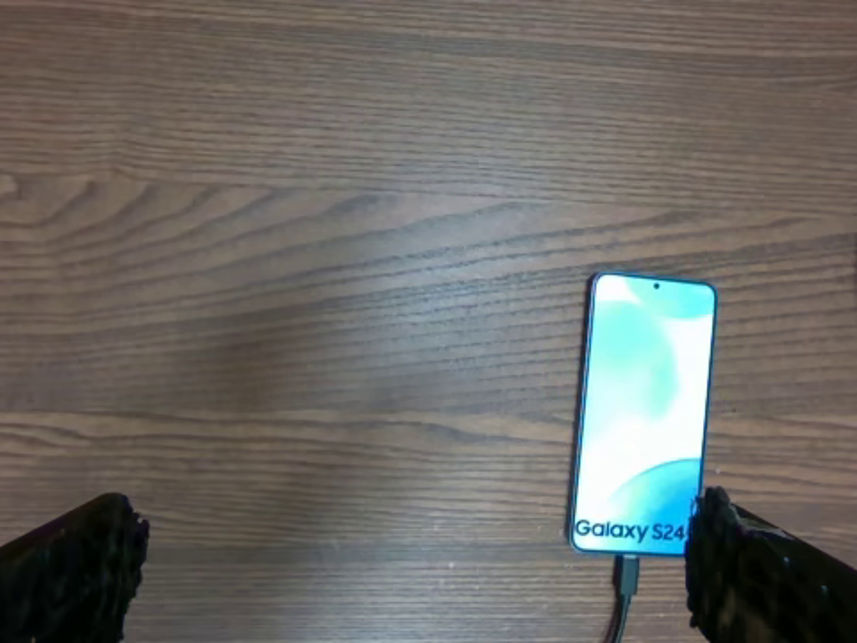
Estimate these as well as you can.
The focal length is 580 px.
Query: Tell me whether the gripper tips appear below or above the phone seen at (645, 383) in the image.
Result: Below
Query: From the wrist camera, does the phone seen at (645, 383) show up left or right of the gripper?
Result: Right
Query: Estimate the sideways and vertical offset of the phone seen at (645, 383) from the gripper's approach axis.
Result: 127 millimetres right, then 104 millimetres down
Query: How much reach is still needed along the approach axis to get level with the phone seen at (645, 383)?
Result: About 211 millimetres
